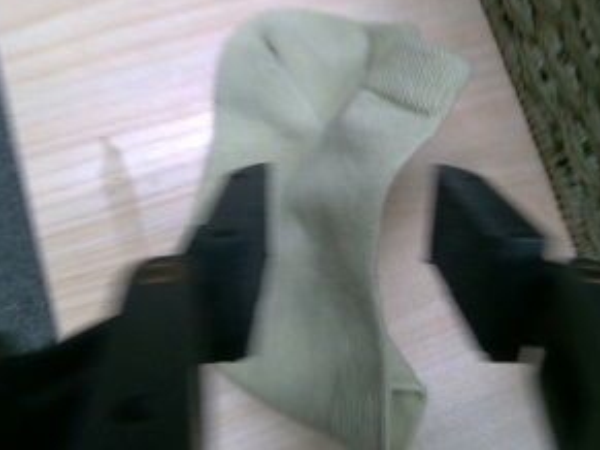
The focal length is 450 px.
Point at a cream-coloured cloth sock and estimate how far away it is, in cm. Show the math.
Pixel: (339, 91)
Opposite edges: (295, 415), (348, 22)
Span in pixels = sqrt((348 - 295)^2 + (415 - 22)^2) = 397 px
True span ≈ 13.5 cm
Depth = focal length * true span / span in pixels = 450 * 13.5 / 397 = 15.3 cm
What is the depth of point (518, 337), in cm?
8.0
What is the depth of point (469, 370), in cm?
14.8
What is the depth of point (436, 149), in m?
0.16
